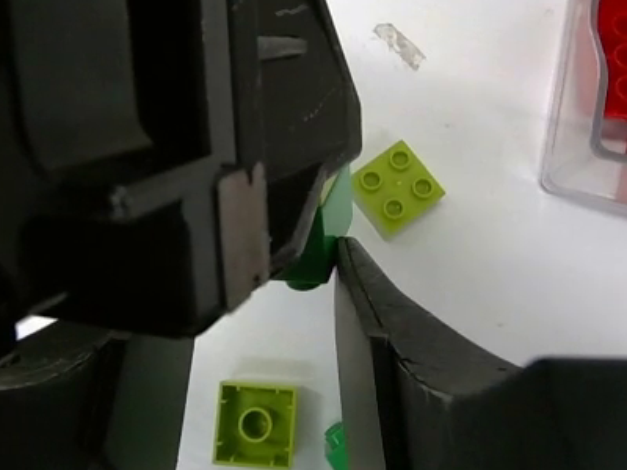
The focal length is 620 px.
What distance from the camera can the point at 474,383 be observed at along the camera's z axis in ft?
0.23

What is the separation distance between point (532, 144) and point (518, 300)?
2.93 inches

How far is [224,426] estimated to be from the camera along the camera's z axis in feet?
0.83

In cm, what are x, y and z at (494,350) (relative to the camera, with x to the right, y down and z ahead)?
(7.9, 5.0, 27.9)

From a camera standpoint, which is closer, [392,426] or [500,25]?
[392,426]

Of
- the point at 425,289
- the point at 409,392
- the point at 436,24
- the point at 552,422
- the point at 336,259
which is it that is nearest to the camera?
the point at 552,422

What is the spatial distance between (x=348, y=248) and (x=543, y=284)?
0.583 ft

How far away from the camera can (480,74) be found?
0.30m

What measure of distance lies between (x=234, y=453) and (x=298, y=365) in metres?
0.05

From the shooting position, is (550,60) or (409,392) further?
(550,60)

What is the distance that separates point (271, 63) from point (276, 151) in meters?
0.01

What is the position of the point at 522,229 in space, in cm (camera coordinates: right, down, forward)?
(9.6, -0.3, 28.8)

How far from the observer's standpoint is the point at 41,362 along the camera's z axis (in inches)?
2.99

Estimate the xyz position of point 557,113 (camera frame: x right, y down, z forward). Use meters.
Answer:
(0.118, -0.059, 0.298)

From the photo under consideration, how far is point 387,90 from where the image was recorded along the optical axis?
300mm

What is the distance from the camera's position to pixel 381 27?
30.6cm

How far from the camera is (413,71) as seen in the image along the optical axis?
0.30 meters

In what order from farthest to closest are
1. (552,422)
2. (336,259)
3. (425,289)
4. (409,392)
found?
1. (425,289)
2. (336,259)
3. (409,392)
4. (552,422)

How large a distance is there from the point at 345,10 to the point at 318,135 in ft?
0.73

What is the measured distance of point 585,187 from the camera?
28.7 cm

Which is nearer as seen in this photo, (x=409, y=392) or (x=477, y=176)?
(x=409, y=392)

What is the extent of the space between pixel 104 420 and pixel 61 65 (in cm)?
4.8

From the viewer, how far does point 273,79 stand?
94 mm
